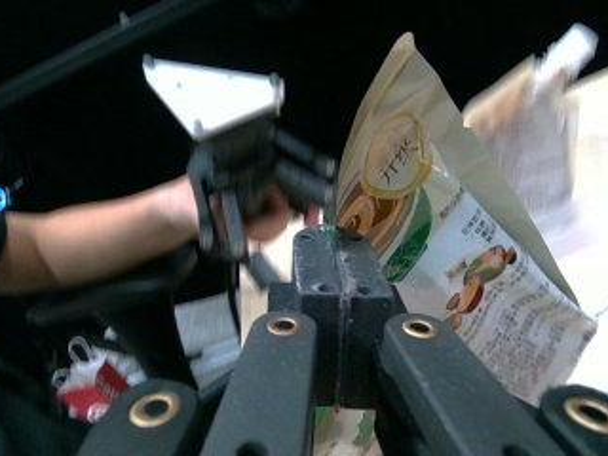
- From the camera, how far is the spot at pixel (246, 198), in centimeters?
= 30.9
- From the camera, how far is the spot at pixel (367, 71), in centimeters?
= 107.5
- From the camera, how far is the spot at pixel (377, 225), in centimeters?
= 12.6
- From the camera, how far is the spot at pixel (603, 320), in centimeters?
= 27.3
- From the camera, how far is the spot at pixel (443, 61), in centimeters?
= 108.6
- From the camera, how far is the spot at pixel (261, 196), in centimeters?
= 31.7
